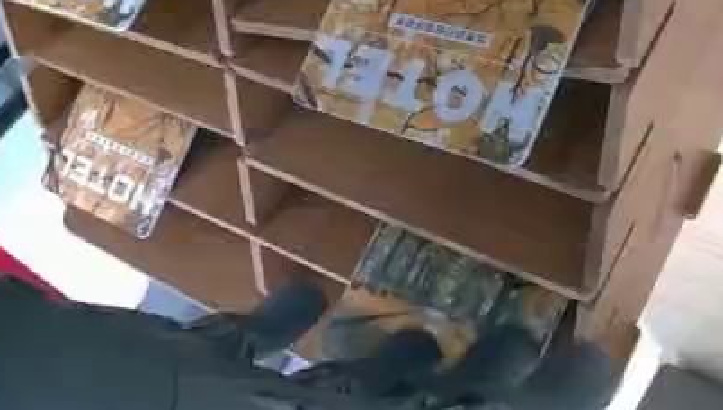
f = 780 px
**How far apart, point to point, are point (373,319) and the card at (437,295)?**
18 millimetres

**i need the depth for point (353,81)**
155 millimetres

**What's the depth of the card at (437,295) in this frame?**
189 millimetres

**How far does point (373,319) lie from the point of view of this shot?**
196 millimetres

